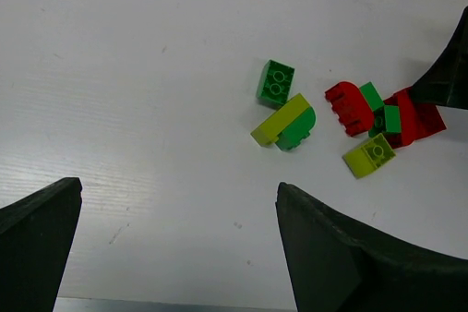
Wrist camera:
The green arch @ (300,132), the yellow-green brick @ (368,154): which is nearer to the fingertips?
the green arch

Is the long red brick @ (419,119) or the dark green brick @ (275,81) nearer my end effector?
the dark green brick

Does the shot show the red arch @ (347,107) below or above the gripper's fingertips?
above

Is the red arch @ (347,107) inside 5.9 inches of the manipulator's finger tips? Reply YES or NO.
NO

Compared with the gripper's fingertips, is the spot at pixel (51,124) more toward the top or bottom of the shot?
top

